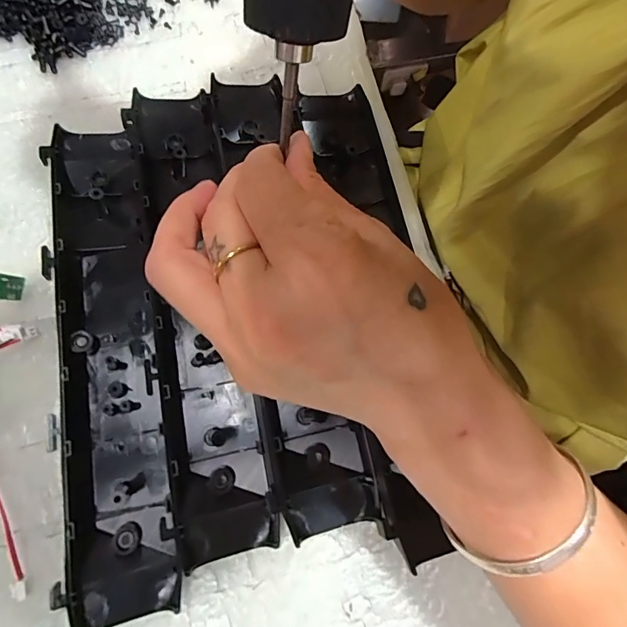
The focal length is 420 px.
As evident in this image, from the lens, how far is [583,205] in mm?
166

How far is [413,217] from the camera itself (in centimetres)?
27.3

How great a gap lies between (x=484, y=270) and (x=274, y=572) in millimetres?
197

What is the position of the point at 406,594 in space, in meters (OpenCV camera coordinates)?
(0.046, 0.139, 0.229)

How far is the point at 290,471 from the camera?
23.0cm

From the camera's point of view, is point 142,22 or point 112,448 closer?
point 112,448

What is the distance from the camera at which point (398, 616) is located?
22.8 cm

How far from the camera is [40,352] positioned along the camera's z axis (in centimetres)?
24.5

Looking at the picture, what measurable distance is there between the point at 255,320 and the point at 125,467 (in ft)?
0.540

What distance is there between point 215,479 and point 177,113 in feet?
0.763

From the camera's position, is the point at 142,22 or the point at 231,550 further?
the point at 142,22

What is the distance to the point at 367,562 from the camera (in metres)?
0.234

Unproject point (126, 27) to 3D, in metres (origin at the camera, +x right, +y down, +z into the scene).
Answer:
(-0.142, -0.217, 0.290)

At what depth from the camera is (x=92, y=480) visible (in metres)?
0.229

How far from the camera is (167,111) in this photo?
0.271 meters

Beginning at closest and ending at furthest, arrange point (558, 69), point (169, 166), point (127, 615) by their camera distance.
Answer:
1. point (558, 69)
2. point (127, 615)
3. point (169, 166)

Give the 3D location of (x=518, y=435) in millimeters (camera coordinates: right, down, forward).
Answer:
(68, 39, 148)

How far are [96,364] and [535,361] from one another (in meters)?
0.246

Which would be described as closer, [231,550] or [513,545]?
[513,545]

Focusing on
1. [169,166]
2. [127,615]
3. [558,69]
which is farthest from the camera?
[169,166]

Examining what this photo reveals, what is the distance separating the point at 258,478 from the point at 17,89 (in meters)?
0.310

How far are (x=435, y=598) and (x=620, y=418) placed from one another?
129mm

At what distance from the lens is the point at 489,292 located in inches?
9.82
